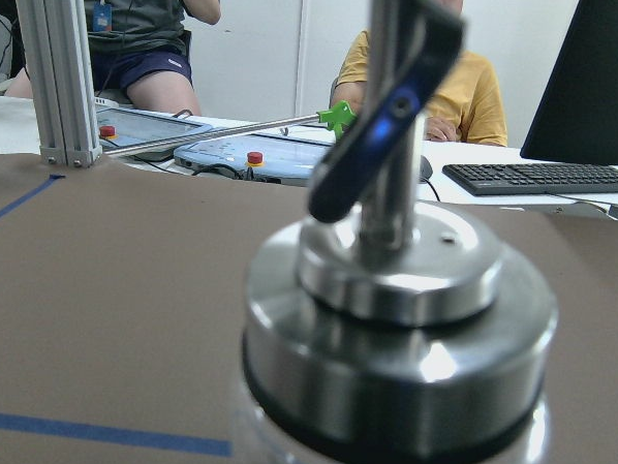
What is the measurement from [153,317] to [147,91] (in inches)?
47.83

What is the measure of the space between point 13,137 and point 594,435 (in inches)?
43.90

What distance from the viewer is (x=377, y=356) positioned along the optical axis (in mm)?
133

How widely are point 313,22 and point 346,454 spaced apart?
7.692 feet

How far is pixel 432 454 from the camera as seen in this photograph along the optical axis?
136 mm

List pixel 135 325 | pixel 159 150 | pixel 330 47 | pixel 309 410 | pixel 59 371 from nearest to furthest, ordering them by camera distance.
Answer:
pixel 309 410, pixel 59 371, pixel 135 325, pixel 159 150, pixel 330 47

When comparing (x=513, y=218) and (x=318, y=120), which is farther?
(x=318, y=120)

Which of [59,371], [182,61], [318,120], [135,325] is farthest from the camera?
[182,61]

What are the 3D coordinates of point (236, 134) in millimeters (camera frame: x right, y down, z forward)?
(-146, -195, 962)

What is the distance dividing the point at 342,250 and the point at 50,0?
535 millimetres

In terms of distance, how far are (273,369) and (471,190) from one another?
86.8cm

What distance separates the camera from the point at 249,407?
0.163 m

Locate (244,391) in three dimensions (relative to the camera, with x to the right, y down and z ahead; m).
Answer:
(-0.022, 0.055, 0.165)

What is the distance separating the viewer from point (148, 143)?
2.965 feet

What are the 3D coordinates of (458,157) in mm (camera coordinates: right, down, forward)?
(359, -179, 1141)

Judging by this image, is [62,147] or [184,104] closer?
[62,147]

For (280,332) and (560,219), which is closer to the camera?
(280,332)

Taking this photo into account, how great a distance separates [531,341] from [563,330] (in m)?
0.291

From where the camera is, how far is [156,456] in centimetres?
26.2

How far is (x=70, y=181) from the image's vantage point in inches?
22.70

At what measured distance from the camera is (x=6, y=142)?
0.984 meters

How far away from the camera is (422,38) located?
4.74 inches

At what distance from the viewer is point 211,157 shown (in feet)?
2.959
